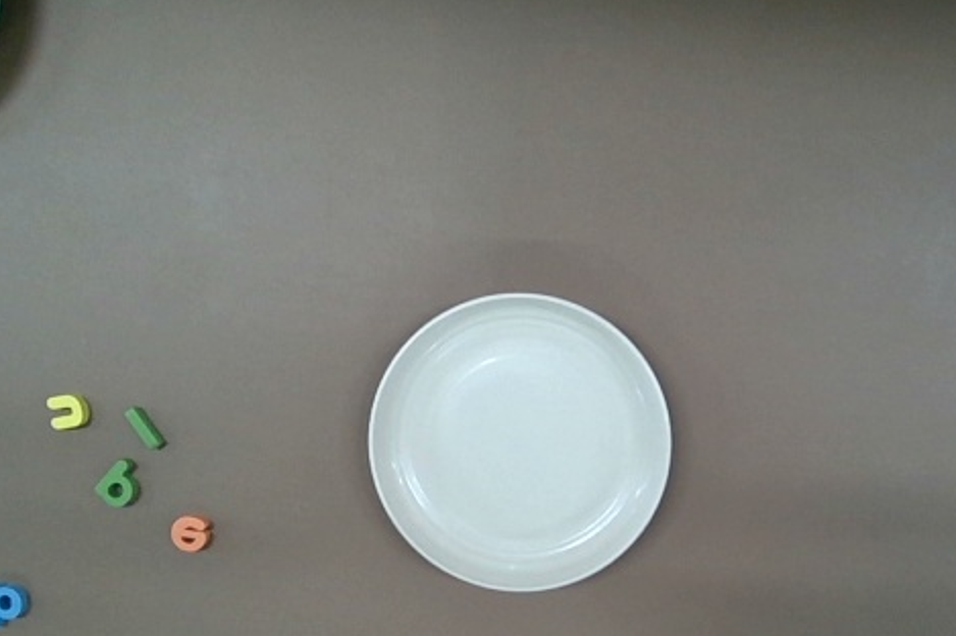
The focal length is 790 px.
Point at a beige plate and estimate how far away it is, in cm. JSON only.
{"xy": [518, 443], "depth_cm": 53.7}
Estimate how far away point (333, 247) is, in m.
0.530
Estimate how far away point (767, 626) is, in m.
0.548
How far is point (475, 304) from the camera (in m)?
0.506
